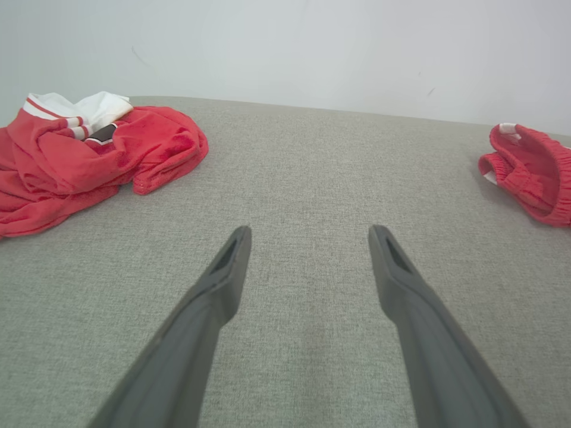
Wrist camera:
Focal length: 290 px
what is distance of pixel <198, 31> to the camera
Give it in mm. approx. 554 mm
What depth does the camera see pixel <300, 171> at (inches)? approx. 12 in
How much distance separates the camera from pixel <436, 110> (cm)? approx. 60 cm
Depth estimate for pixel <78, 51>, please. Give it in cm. approx. 59 cm
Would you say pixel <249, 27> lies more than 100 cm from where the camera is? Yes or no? no
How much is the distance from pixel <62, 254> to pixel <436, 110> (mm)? approx. 666 mm
